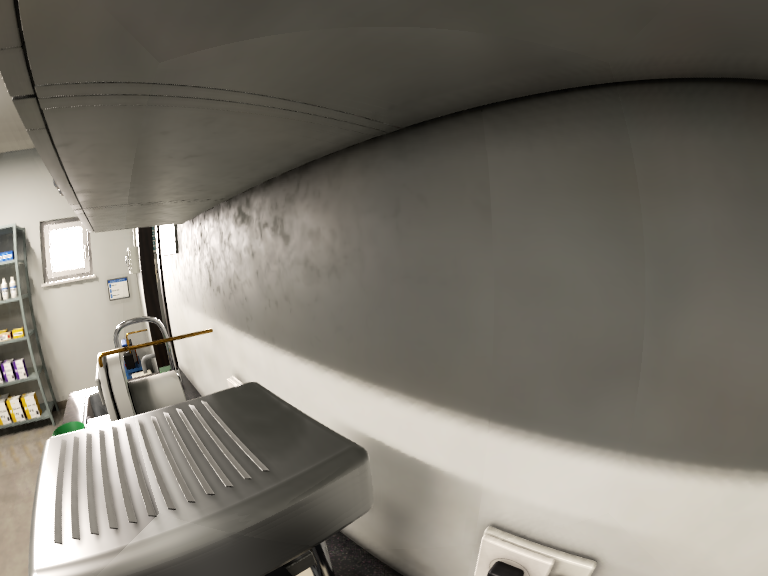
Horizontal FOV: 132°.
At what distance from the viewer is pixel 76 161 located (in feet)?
0.667

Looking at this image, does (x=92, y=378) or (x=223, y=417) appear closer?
(x=223, y=417)

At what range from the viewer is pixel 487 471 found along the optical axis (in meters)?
0.284

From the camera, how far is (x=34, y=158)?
1.836 m

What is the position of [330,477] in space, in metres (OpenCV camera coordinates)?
(-0.031, 0.108, 0.168)

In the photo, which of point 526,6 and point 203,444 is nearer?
point 526,6

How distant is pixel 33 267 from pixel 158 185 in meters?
3.566

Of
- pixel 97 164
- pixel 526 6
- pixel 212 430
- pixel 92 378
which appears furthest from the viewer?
pixel 92 378

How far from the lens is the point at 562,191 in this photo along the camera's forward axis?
208mm

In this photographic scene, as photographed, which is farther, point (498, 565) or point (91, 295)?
point (91, 295)

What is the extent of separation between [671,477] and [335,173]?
45.1cm

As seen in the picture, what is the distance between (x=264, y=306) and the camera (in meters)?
0.553

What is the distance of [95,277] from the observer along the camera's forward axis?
98.86 inches

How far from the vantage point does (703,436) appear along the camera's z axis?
14.4cm

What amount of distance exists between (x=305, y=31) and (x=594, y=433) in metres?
0.325

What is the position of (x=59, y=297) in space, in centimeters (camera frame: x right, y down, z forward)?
(-329.5, 9.6, 223.3)

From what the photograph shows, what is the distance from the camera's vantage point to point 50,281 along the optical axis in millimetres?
2195

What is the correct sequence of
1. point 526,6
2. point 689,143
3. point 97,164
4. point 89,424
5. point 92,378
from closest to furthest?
point 526,6
point 689,143
point 97,164
point 89,424
point 92,378

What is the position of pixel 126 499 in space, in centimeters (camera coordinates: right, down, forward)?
(-14.0, 11.5, 11.6)

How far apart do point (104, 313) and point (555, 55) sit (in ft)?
12.935

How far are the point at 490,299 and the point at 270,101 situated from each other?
8.98 inches

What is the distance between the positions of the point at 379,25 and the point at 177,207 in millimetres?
644

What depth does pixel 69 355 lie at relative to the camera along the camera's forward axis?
90.95 inches
